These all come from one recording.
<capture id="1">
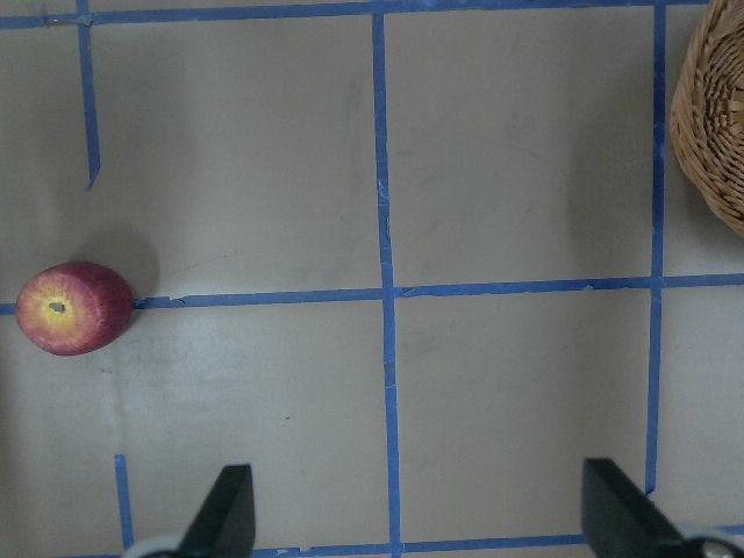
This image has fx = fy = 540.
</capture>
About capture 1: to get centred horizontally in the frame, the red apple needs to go right.
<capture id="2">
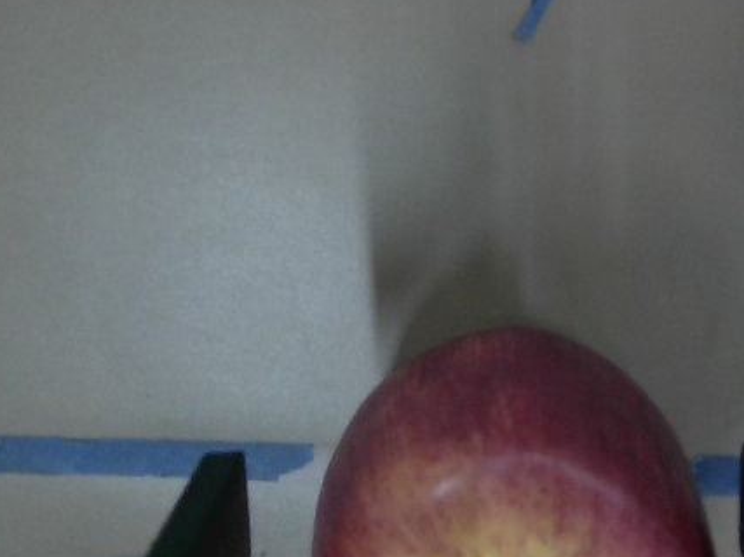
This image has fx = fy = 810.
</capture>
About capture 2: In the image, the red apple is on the right.
